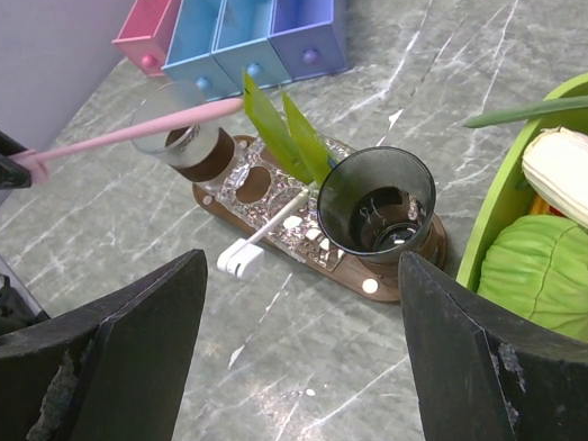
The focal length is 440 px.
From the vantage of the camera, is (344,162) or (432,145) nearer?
(344,162)

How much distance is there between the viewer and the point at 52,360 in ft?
0.220

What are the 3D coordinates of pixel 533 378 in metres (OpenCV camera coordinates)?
(0.031, 0.020, 0.055)

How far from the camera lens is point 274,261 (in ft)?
1.540

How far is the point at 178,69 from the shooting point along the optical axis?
556mm

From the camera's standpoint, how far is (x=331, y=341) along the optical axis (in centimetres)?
41.1

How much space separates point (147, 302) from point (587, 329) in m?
0.282

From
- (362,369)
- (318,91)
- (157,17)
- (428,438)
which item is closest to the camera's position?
(428,438)

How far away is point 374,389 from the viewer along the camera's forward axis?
1.244ft

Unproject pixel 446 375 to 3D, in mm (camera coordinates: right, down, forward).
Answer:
(33, 33, 93)

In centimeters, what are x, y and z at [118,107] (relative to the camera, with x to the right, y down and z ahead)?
(-27.2, -17.6, 69.3)

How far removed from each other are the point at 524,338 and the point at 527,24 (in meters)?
0.500

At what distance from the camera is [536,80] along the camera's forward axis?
43.0 cm

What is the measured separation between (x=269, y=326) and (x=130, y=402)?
0.356 m

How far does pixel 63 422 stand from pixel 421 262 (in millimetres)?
95

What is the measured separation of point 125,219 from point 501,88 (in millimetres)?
478

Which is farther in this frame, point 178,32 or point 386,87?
point 178,32

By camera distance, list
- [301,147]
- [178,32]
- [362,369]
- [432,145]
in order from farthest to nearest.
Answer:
[178,32] → [432,145] → [362,369] → [301,147]

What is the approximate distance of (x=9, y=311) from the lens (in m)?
0.582

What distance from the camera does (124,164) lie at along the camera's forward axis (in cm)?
63.1

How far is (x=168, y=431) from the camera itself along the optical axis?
0.116 m

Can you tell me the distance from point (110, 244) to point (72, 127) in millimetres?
259

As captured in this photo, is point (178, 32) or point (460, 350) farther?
point (178, 32)
